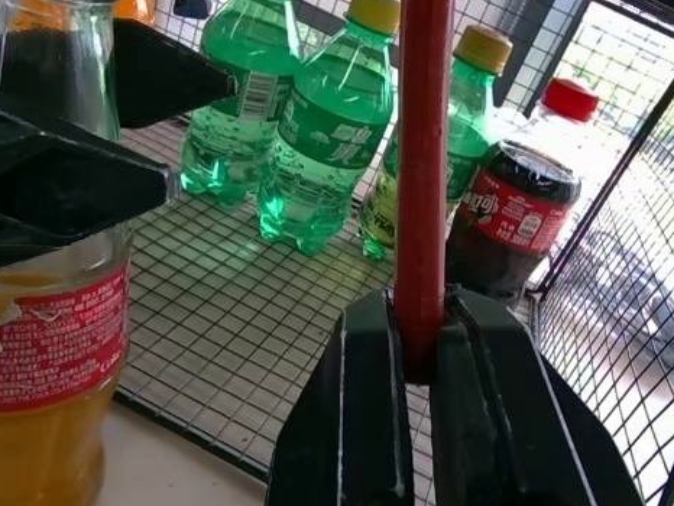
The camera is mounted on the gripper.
Compute the depth of pixel (178, 220) in camera coordinates. Use centimeters. A rough figure will do. 35 cm
Determine whether pixel (603, 451) is positioned farther from the camera than pixel (154, 272). (Y/N) N
Camera distance of pixel (191, 500), in centimeters? A rough figure will do. 21 cm
